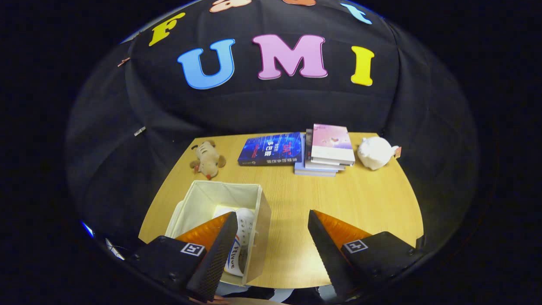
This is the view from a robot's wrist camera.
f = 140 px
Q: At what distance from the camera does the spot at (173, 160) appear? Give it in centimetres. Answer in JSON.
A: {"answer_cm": 98.7}
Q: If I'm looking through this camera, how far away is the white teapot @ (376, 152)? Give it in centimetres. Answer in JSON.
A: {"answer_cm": 45.2}
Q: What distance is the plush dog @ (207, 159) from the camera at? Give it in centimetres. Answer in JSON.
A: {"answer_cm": 59.2}
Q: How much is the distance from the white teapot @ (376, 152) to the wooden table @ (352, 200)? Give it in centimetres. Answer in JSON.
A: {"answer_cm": 23.5}
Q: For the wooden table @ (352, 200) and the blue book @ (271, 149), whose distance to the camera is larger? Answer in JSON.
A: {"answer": "blue book"}
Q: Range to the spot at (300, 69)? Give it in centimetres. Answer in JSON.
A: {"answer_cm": 61.6}
